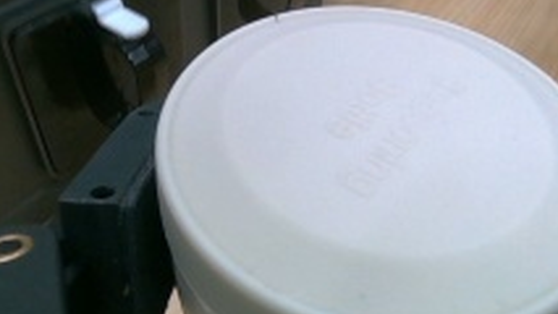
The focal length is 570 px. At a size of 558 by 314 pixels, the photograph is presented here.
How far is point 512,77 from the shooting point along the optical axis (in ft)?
0.276

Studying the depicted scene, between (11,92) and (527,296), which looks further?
(11,92)

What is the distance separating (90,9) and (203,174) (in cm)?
17.2

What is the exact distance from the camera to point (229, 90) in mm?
81

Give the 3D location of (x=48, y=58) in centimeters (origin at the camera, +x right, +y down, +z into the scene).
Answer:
(-8.8, -3.8, 21.8)

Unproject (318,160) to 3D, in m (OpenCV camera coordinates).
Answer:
(0.005, 0.000, 0.072)

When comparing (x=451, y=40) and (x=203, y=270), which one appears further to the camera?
(x=451, y=40)

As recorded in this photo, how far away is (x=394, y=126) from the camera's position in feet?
0.252

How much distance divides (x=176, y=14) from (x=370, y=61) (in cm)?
20.0

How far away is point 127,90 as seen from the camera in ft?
0.750

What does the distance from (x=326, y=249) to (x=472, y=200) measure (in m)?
0.020

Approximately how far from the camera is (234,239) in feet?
0.213

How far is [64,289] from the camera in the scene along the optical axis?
64 mm

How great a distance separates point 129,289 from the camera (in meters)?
0.076

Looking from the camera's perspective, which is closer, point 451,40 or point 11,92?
point 451,40

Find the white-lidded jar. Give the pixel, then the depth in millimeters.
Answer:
(383, 202), 68 millimeters

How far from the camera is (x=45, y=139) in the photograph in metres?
0.239

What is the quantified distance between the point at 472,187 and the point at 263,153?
2.7 cm
